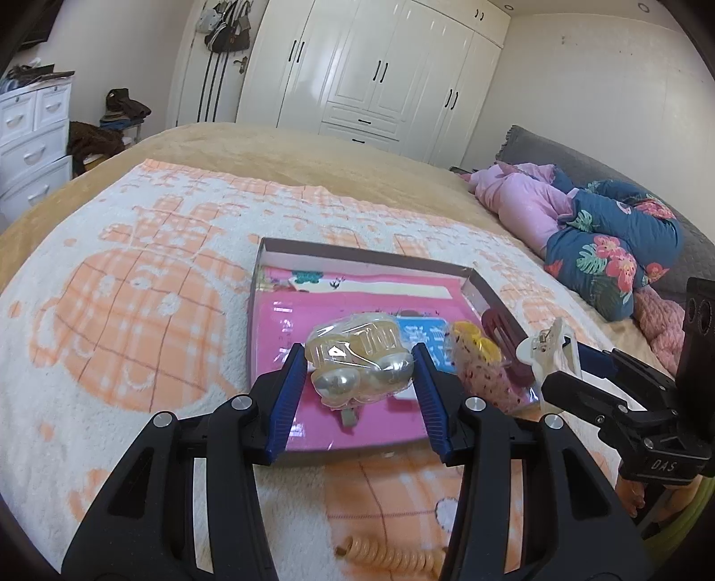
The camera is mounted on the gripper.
At what distance from the camera does the spot at pixel (240, 461) appear?
[a] 2.9 inches
[b] 6.0 inches
[c] 4.2 inches
[d] 2.1 inches
[d] 2.1 inches
Tell me which of the spot at pixel (342, 253) and the spot at pixel (593, 316) sits nearer to the lens.
[a] the spot at pixel (593, 316)
[b] the spot at pixel (342, 253)
[b] the spot at pixel (342, 253)
Kindly provide the distance between the spot at pixel (364, 137) and the spot at pixel (525, 86).
[a] 100.2 inches
[b] 149.8 inches
[c] 67.0 inches
[d] 44.8 inches
[c] 67.0 inches
Of the two, the spot at pixel (195, 412) and the spot at pixel (525, 86), which one is farther back?
[a] the spot at pixel (525, 86)
[b] the spot at pixel (195, 412)
[a] the spot at pixel (525, 86)
